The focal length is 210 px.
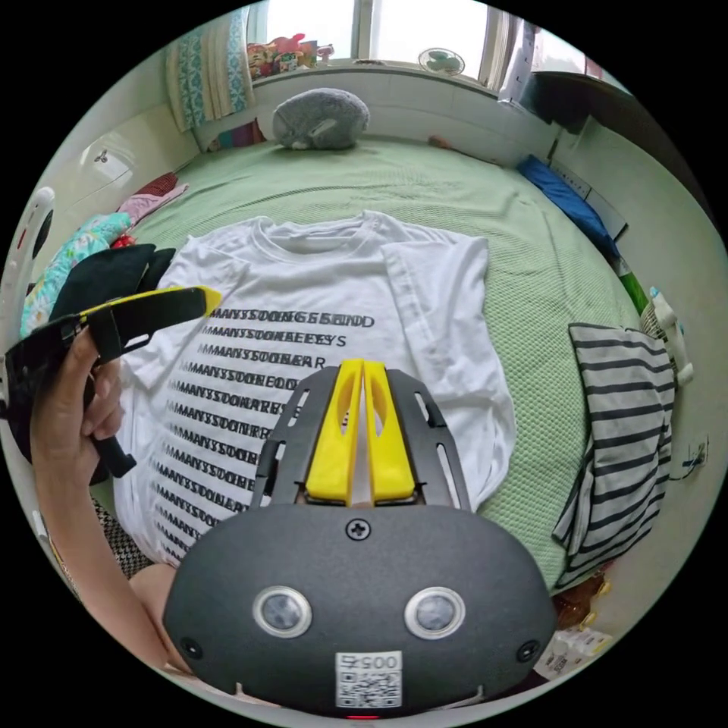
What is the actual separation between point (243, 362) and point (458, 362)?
0.239m

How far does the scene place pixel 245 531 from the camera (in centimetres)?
4.0

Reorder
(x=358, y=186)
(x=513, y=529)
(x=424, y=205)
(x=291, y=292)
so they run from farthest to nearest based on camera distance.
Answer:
(x=358, y=186)
(x=424, y=205)
(x=291, y=292)
(x=513, y=529)

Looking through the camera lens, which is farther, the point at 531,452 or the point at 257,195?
the point at 257,195

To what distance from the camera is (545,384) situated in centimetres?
21.4

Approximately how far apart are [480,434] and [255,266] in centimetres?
35.3

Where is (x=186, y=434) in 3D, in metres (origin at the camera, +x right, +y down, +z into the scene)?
(-0.218, 0.079, 0.195)

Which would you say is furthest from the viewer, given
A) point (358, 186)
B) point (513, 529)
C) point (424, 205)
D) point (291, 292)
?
point (358, 186)

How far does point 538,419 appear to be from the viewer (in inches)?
7.84

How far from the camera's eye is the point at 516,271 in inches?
11.48

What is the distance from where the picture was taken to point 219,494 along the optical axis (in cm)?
17.2

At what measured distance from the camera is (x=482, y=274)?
263mm

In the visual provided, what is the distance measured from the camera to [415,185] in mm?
434

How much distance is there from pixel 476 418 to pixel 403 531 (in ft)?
0.539

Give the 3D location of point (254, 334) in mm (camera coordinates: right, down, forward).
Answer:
(-139, -43, 239)

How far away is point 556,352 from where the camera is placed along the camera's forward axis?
9.13 inches

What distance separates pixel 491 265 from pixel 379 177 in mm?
438

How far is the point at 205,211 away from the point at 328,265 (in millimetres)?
495

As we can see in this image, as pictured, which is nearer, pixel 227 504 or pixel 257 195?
pixel 227 504

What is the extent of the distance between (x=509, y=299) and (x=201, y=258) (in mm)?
504

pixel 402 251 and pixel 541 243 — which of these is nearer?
pixel 402 251

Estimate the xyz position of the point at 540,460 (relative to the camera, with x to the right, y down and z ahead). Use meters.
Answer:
(0.201, 0.106, 0.183)

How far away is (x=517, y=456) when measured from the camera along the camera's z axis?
18.6 cm
